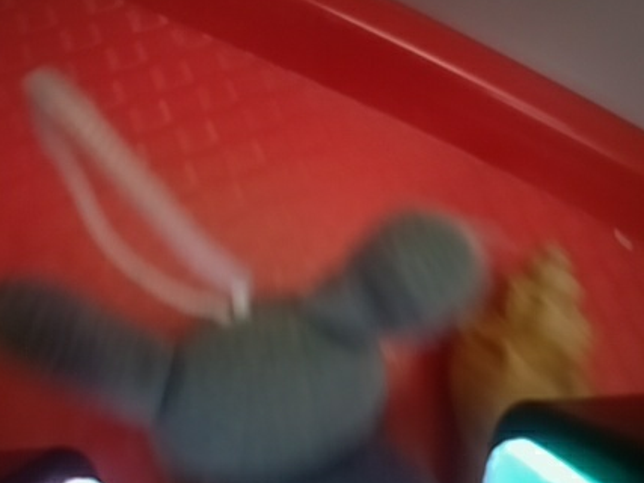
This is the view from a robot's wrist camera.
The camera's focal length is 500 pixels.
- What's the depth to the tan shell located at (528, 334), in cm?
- Maybe 9.1cm.
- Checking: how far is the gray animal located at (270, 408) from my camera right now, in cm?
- It's roughly 6.4cm from the lens.
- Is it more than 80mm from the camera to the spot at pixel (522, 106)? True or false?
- true
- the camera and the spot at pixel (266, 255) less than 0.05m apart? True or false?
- false
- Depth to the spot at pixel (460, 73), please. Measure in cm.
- Somewhere near 11.5cm.
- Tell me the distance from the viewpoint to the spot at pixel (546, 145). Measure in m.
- Maybe 0.122m.
